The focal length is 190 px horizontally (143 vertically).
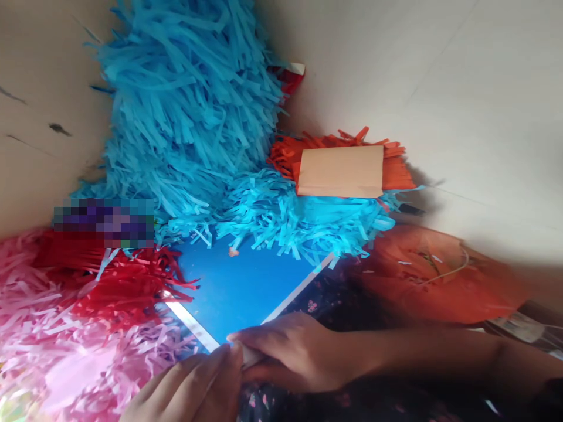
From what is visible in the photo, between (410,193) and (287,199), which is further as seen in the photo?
(410,193)

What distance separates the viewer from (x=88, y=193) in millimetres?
369

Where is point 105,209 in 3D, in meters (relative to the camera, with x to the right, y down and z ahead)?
(-0.386, -0.003, 0.351)

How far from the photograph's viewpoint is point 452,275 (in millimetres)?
610

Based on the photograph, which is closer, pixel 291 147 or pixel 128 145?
pixel 128 145

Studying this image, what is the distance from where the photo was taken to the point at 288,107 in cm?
48.9

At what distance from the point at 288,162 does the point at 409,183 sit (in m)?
0.269

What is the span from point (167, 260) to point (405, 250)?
2.255ft

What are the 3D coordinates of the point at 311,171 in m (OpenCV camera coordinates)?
(0.066, -0.123, 0.449)

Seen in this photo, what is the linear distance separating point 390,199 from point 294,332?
368 millimetres

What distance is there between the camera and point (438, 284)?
0.599 m

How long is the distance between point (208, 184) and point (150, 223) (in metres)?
0.186

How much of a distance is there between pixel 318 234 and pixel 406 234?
1.348 ft

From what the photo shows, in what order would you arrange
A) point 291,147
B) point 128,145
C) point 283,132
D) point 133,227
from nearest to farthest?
point 128,145 < point 133,227 < point 291,147 < point 283,132

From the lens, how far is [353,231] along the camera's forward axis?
1.272ft

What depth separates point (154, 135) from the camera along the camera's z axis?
0.301 m

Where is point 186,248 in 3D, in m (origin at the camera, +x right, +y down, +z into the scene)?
(-0.220, 0.115, 0.398)

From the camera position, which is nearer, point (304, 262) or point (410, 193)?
point (304, 262)

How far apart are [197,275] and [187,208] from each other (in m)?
0.195

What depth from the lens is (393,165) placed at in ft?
1.464

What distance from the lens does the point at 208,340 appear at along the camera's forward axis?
315 millimetres

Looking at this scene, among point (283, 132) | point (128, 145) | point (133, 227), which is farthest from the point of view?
point (283, 132)

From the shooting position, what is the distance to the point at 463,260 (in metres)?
0.621
